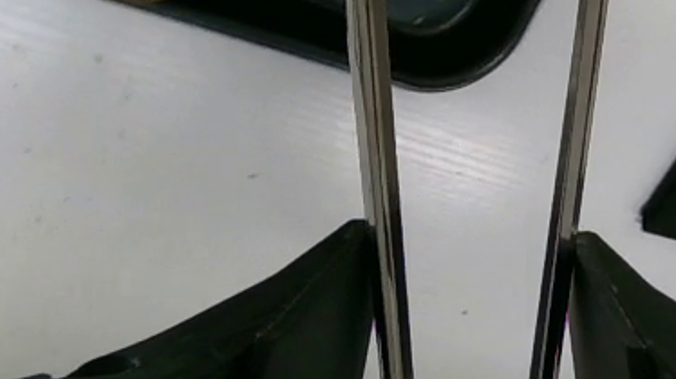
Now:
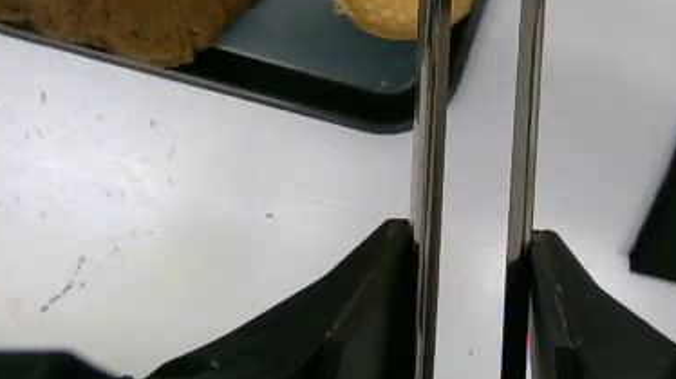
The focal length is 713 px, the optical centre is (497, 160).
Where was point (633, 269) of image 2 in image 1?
[645, 229]
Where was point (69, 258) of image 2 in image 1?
out of view
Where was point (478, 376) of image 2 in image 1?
[467, 334]
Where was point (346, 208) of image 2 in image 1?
[350, 167]
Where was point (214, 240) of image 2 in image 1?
[178, 207]
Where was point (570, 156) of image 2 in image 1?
[607, 110]
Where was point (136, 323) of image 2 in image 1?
[66, 306]
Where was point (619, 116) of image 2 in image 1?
[665, 69]
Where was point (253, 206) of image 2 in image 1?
[234, 165]
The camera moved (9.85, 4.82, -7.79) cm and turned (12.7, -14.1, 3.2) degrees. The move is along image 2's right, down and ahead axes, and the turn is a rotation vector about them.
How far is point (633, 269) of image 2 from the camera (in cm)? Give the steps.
Same point in image 1: (645, 229)
Lens distortion: small
Without the rotation = (645, 229) rotated by (-12.7, 14.1, -3.2) degrees = (865, 395)
Disparity in x = 865 − 633 = 232 px
Pixels from centre = 865 − 497 = 368 px
Depth = (focal length × move right − pixels from centre × move ahead) ÷ disparity = (713 × 9.85 − 368 × (-7.79)) ÷ 232 = (7023.05 − (-2866.72)) ÷ 232 = 9889.77 ÷ 232 = 42.6 cm
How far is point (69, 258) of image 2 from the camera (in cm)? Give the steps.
Same point in image 1: out of view, so can't triangulate
Depth by eye ≈ 37.4 cm
